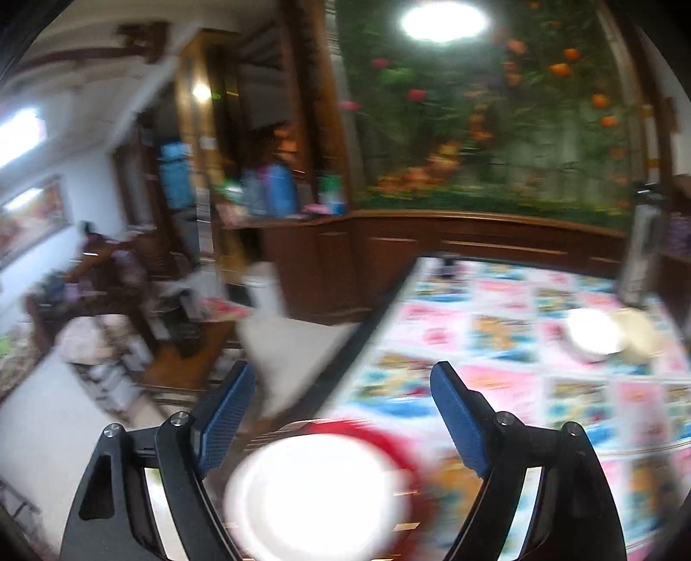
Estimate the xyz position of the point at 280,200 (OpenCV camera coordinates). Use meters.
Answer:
(-0.390, -0.584, 1.583)

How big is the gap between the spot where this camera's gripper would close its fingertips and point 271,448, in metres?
0.169

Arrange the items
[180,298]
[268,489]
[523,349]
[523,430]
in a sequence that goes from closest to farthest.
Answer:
1. [523,430]
2. [268,489]
3. [523,349]
4. [180,298]

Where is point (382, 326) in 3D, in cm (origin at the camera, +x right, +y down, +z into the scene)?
(7.5, 6.4, 49.6)

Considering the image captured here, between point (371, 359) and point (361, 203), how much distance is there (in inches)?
48.69

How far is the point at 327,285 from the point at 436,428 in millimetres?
1412

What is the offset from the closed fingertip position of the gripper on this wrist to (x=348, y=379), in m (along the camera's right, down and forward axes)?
(0.010, 0.099, 0.260)

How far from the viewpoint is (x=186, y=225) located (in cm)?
354.0

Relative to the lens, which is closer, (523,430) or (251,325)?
(523,430)

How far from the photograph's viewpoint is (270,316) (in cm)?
201.4

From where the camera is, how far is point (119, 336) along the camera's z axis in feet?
3.181

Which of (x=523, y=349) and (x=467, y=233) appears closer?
(x=523, y=349)

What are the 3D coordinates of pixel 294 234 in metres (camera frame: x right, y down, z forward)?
(-0.289, -0.346, 1.552)

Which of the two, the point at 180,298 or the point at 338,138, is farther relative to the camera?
the point at 338,138

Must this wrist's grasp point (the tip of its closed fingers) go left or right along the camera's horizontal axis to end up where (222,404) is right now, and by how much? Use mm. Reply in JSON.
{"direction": "left", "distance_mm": 42}

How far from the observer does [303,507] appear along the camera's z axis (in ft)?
0.559

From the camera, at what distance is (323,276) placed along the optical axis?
1633mm

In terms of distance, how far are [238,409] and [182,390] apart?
87.8cm

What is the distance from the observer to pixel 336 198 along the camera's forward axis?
4.801ft

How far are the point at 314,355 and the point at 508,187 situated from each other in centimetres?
143.3

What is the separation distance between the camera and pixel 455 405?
0.085 metres

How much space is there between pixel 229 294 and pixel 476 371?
2277 mm

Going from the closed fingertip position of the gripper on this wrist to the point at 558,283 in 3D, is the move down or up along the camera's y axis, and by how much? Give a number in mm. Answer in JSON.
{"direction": "up", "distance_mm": 56}

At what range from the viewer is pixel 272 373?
1454 millimetres

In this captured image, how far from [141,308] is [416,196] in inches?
56.79

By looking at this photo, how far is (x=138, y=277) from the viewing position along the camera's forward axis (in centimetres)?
262.5

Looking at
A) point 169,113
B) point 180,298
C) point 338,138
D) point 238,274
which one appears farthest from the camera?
point 169,113
